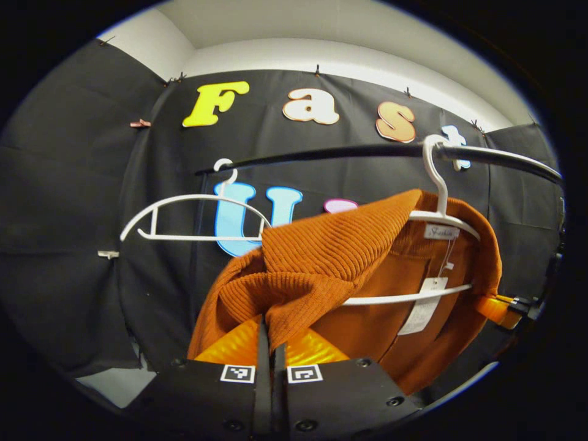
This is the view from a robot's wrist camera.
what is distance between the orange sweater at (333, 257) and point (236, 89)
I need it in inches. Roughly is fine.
The distance is about 39 inches.
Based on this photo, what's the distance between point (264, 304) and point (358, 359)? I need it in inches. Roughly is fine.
About 3 inches apart.
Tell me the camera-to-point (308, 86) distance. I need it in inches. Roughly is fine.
That's 28 inches.
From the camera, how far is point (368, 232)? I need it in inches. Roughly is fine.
I'd estimate 5 inches.
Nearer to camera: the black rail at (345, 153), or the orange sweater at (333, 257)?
The orange sweater is nearer.
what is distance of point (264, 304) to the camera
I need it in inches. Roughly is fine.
Roughly 5 inches from the viewpoint.
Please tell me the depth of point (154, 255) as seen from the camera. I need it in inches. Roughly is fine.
Somewhere near 27 inches.
